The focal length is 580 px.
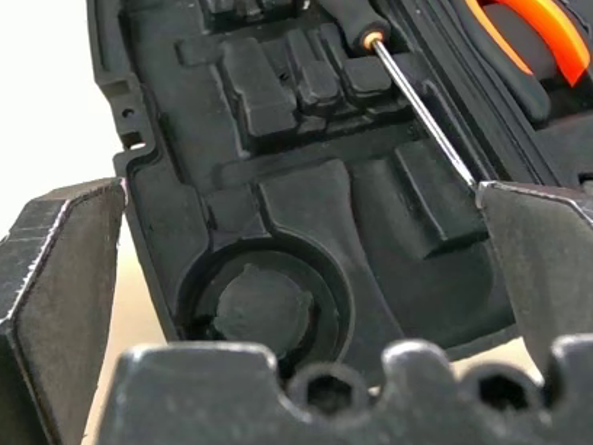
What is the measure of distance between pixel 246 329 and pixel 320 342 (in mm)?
24

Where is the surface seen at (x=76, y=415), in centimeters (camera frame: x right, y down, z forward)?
(-2.7, 2.4, 7.2)

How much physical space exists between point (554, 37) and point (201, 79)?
15.6 cm

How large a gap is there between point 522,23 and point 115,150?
0.622 ft

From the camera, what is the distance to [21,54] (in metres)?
0.261

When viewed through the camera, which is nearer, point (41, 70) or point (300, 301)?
point (300, 301)

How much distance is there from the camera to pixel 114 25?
9.41 inches

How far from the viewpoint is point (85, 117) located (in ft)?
0.808

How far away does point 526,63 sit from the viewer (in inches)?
9.89

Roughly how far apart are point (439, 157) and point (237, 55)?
92 mm

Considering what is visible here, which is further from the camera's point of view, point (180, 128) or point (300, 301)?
point (180, 128)

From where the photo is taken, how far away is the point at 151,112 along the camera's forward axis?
0.723ft

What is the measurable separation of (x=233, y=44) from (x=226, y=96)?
0.88 inches

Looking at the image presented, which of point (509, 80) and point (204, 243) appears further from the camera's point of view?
point (509, 80)

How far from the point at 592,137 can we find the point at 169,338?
17.5 cm

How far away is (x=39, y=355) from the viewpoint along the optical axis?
0.063 metres

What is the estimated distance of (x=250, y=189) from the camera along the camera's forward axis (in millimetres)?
217

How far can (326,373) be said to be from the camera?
0.170 feet

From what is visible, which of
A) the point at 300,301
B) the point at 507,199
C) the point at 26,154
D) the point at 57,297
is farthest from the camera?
the point at 26,154

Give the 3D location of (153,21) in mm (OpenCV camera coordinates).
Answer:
(-67, -95, 262)

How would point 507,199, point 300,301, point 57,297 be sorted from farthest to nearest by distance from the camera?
point 300,301
point 507,199
point 57,297

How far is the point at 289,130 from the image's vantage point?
8.97 inches

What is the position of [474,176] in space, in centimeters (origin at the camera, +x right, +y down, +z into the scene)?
(6.7, -1.8, 22.0)
